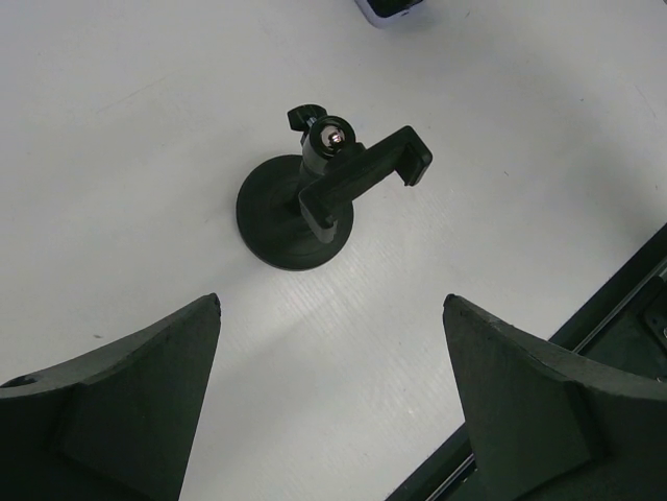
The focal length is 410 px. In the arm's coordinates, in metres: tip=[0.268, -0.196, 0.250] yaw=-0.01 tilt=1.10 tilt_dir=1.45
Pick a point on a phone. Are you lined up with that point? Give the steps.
Phone: pixel (378, 20)
Where the gripper would land if it went straight down: (277, 325)
Gap right in the picture ≈ 0.099 m
Gap up in the picture ≈ 0.329 m
Picture right, in the arm's axes = (cos(yaw), sin(yaw)) = (cos(-0.01), sin(-0.01)) = (1.000, -0.010)
Picture up, in the arm's axes = (-sin(yaw), cos(yaw)) = (0.010, 1.000)
Move = gap right × picture right + gap up × picture up = 0.099 × (1.000, -0.010) + 0.329 × (0.010, 1.000) = (0.102, 0.328) m
Goal = tip + move = (0.268, -0.196) + (0.102, 0.328) = (0.370, 0.132) m
Length of the move = √(0.102² + 0.328²) = 0.343 m
Lined up (within 0.02 m)? 0.343 ≥ 0.02, so no
